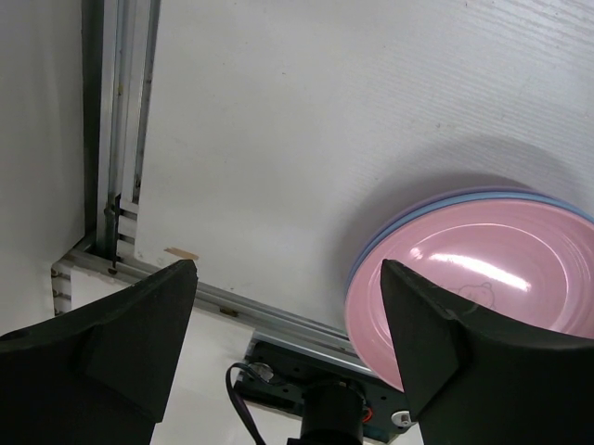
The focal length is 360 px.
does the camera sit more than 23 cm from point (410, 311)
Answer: Nope.
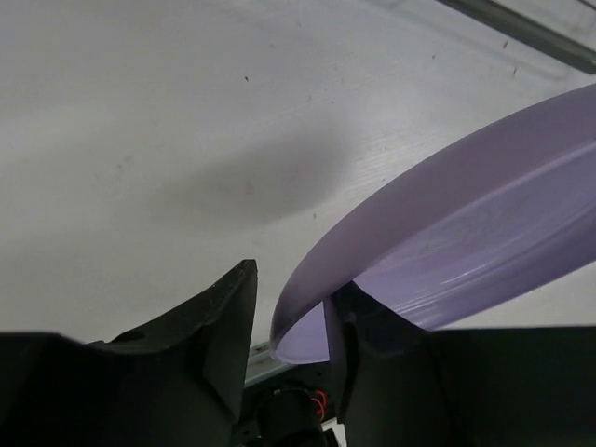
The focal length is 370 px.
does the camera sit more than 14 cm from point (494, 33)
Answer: Yep.
